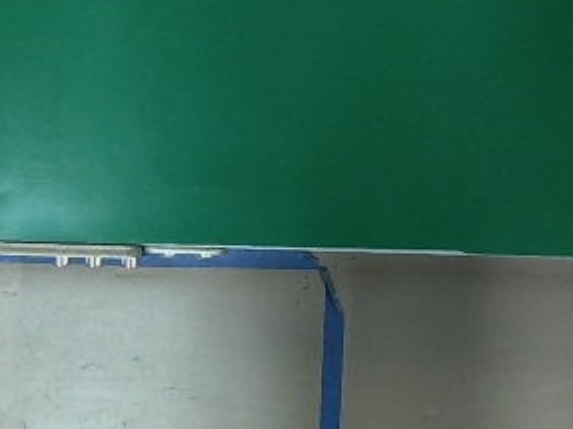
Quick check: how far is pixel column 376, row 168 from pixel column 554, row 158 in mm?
72
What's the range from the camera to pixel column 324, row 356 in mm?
452
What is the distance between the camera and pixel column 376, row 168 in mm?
379
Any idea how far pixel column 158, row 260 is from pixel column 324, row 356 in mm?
94
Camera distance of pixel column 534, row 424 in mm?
456
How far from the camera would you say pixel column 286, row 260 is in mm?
449
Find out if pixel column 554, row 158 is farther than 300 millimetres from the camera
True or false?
true
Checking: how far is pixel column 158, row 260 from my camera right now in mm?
447
